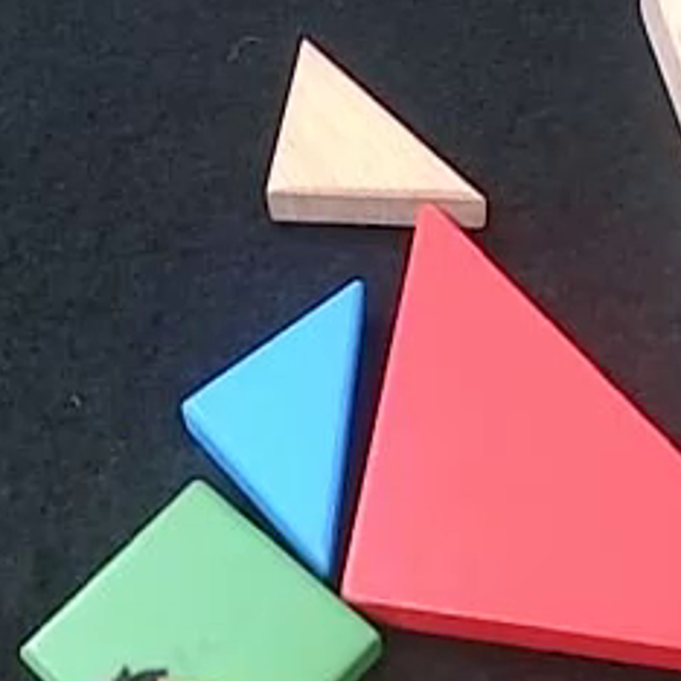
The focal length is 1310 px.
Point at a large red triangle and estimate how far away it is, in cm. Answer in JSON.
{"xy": [545, 507], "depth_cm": 16.8}
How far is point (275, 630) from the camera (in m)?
0.167
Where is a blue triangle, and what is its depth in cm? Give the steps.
Position in the image: (292, 414)
Opposite edges: (181, 416), (352, 429)
Span in pixels = √((352 − 181)² + (429 − 416)²) = 171 px
Real span ≈ 2.4 cm
Depth = focal length × real span / span in pixels = 1310 × 2.4 / 171 = 18.4 cm
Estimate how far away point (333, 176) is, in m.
0.199
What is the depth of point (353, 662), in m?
0.164
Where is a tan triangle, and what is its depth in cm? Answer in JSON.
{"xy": [359, 152], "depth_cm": 20.1}
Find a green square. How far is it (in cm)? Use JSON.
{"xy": [205, 618], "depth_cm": 17.0}
